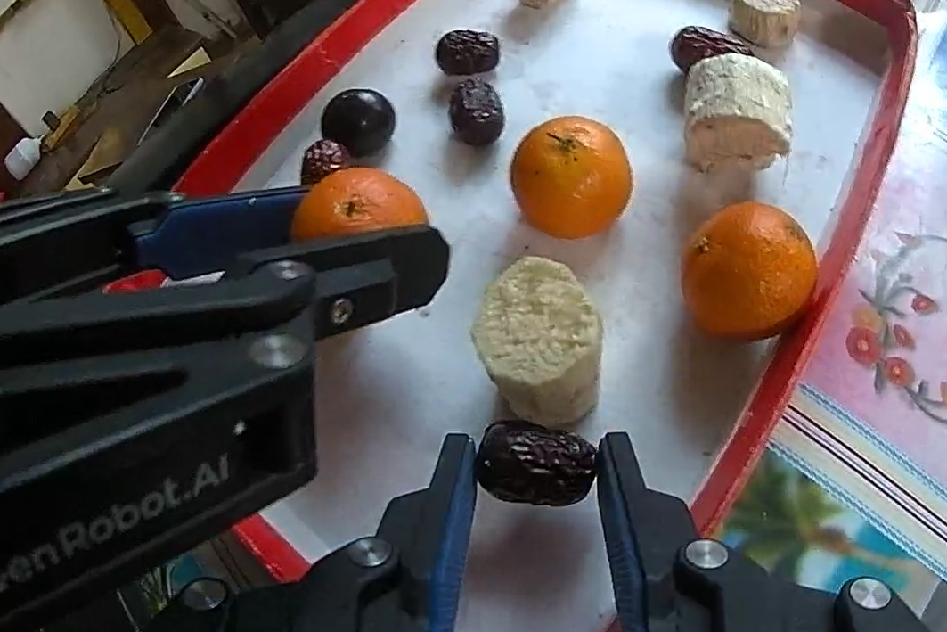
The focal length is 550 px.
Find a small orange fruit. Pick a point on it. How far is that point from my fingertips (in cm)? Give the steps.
Where the fingertips would meet: pixel (537, 464), depth ~ 12.9 cm
Small orange fruit: pixel (571, 175), depth ~ 14.3 cm
Ahead = object depth - fingertip depth = 14.3 - 12.9 = 1.4 cm
Right of the fingertips ~ 0.9 cm
Down from the fingertips ~ -7.3 cm
Distance = sqrt(ahead**2 + right**2 + down**2) = sqrt(1.4**2 + 0.9**2 + (-7.3)**2) = 7.5 cm
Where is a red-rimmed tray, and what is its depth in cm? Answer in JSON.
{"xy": [699, 404], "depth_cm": 13.9}
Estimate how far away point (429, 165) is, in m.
0.185
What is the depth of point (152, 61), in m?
1.267
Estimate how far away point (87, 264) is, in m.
0.093
